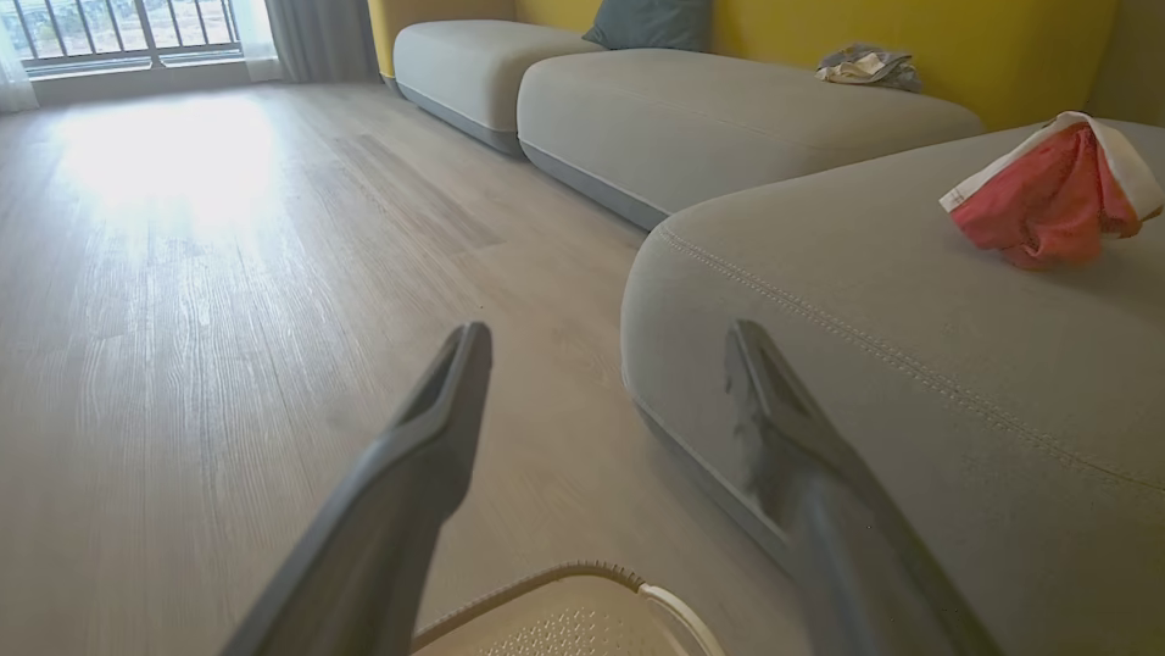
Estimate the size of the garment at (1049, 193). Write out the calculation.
Real span: about 10.5 cm
Edges: (1018, 147), (1093, 257)
Span in pixels = sqrt((1093 - 1018)^2 + (257 - 147)^2) = 133 px
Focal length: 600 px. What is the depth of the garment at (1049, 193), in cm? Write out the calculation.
Distance = focal length * real span / span in pixels = 600 * 10.5 / 133 = 47.4 cm
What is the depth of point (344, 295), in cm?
118.7
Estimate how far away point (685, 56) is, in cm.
161.1
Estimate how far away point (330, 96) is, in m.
2.814
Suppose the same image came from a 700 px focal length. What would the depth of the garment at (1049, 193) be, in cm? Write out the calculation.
Distance = focal length * real span / span in pixels = 700 * 10.5 / 133 = 55.3 cm
